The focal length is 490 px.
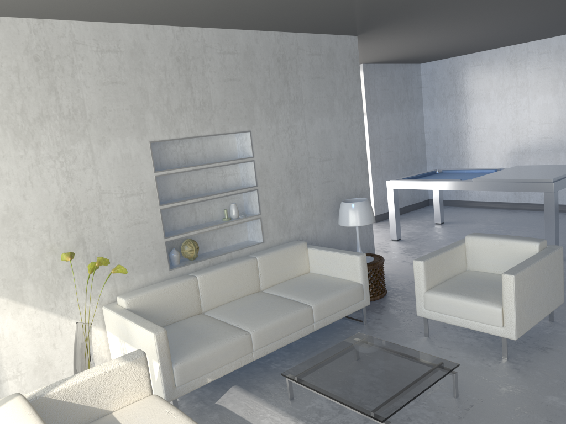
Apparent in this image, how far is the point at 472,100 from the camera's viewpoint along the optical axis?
7.91 m

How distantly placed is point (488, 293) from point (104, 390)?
2.51m

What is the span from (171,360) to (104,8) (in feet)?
7.11

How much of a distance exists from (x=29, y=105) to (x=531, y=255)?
3556 mm

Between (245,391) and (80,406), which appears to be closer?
(80,406)

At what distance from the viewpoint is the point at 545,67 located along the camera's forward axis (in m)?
7.01

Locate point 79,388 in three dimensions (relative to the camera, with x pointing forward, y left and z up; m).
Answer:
(2.33, 0.97, -0.84)

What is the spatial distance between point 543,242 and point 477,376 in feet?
3.79

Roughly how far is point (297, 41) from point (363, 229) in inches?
80.2

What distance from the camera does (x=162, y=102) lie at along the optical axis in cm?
363

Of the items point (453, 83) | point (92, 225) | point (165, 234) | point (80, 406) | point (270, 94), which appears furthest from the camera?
point (453, 83)

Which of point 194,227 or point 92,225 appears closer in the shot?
point 92,225

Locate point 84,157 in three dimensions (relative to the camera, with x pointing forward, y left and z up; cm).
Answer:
(329, 133, 37)

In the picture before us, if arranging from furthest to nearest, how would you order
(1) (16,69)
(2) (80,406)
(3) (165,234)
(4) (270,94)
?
(4) (270,94)
(3) (165,234)
(1) (16,69)
(2) (80,406)

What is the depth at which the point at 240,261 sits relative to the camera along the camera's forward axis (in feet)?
12.8

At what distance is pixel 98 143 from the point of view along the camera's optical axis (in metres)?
3.34

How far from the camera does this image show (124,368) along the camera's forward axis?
8.10 feet

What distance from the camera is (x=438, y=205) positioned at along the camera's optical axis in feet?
23.8

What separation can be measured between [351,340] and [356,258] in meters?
0.80

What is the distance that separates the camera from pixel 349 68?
4930 millimetres

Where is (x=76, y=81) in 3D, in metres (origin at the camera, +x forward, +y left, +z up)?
(3.23, 1.36, 0.86)

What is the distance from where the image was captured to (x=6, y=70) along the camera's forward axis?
2964mm

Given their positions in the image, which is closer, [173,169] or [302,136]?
[173,169]
